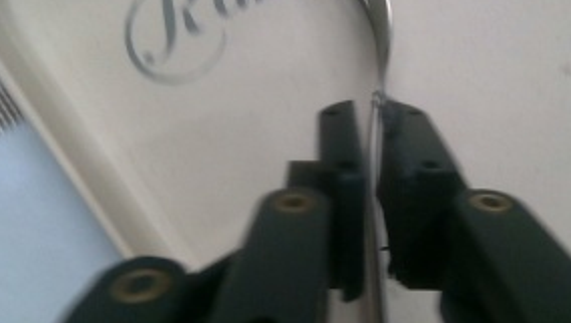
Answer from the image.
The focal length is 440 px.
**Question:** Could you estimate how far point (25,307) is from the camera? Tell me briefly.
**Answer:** In camera coordinates, point (25,307) has a depth of 12.3 centimeters.

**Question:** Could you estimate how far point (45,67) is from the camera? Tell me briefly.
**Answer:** In camera coordinates, point (45,67) has a depth of 13.1 centimeters.

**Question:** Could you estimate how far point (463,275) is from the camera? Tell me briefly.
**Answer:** In camera coordinates, point (463,275) has a depth of 7.3 centimeters.

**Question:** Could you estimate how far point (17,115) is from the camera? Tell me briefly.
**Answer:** In camera coordinates, point (17,115) has a depth of 13.3 centimeters.

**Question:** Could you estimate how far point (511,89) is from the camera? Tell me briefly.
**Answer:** In camera coordinates, point (511,89) has a depth of 14.4 centimeters.

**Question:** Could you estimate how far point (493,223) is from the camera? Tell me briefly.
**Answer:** In camera coordinates, point (493,223) has a depth of 7.1 centimeters.

